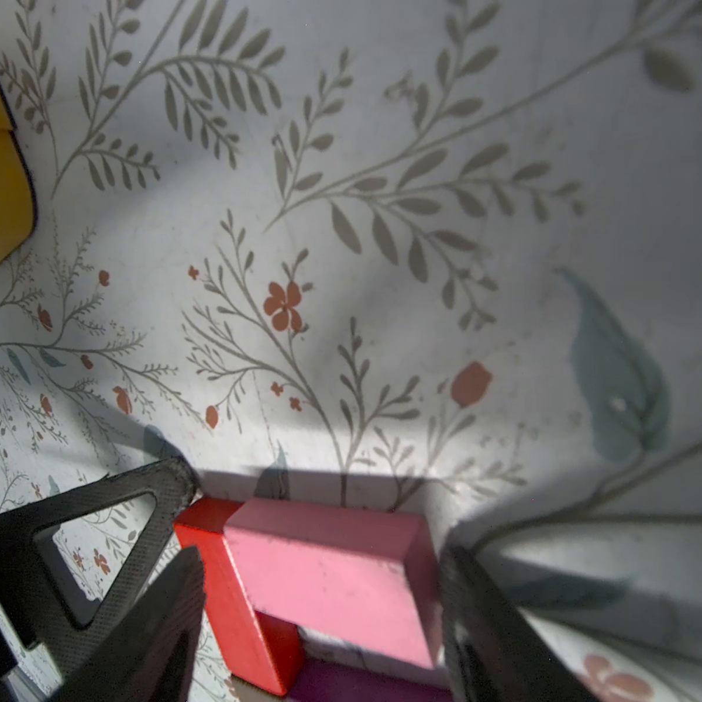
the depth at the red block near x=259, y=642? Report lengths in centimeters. 13 centimeters
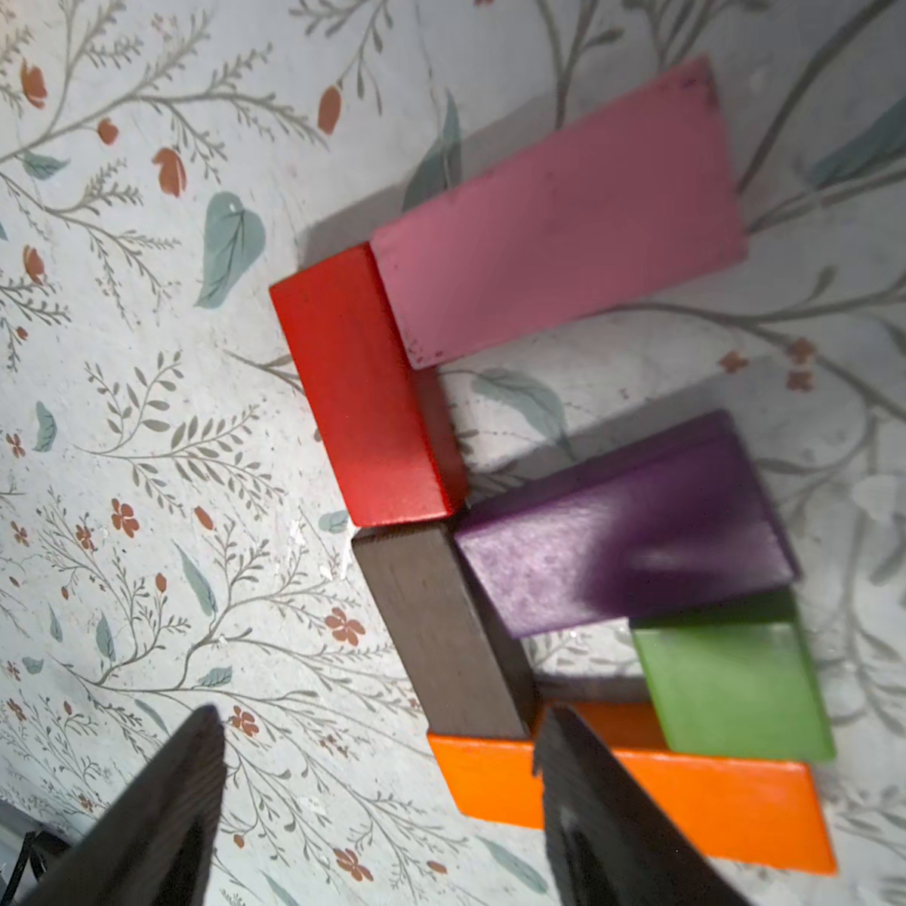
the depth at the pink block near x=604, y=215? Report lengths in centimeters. 8 centimeters
